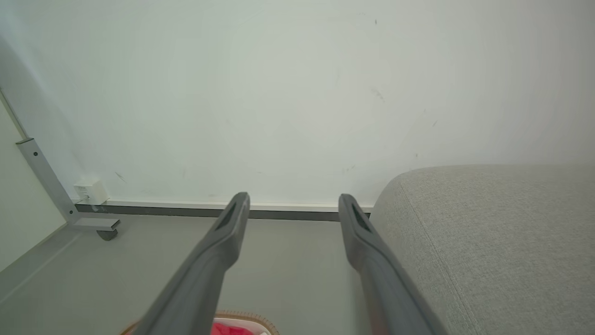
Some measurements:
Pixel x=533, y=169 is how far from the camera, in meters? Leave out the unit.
0.366
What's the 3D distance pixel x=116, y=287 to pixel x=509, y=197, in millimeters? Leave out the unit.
920
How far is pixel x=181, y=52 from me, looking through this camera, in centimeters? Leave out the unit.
60.3
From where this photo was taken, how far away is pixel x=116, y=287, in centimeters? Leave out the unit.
63.6
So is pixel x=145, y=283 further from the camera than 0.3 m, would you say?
yes
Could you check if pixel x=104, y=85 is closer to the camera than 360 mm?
no
